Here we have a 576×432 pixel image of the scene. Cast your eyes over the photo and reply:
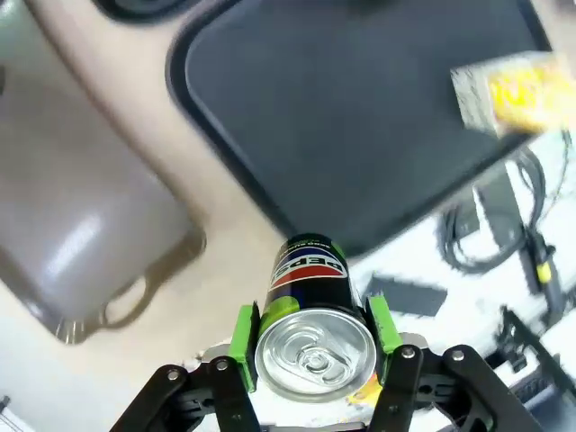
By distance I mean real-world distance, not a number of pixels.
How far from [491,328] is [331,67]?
25.74 inches

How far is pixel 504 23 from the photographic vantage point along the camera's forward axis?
0.23 m

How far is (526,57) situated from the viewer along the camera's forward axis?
0.771 feet

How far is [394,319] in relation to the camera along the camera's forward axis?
0.56 metres

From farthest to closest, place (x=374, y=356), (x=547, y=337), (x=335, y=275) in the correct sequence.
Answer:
(x=547, y=337) → (x=335, y=275) → (x=374, y=356)

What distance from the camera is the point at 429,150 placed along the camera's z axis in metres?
0.28

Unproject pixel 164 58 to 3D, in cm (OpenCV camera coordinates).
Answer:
(-10.5, -13.8, 24.0)

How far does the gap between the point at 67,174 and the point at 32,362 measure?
395 mm

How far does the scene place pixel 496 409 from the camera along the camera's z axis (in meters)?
0.07

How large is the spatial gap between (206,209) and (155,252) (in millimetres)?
74

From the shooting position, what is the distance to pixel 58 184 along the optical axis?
0.902 ft

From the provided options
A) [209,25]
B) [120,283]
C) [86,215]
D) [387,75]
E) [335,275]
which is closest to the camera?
[335,275]

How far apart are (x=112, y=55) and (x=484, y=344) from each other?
83.5 cm

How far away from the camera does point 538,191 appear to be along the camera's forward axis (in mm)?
463

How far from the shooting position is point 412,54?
244 mm

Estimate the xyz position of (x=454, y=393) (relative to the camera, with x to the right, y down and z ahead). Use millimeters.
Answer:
(56, 58, 89)

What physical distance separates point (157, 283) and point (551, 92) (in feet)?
1.28

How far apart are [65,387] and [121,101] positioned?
0.51 meters

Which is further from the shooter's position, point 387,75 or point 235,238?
point 235,238

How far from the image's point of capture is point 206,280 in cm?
33.4

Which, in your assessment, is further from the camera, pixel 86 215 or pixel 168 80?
pixel 86 215

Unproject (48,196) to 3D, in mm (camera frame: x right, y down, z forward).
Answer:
(-254, -25, 280)

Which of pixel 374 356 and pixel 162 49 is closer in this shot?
pixel 374 356
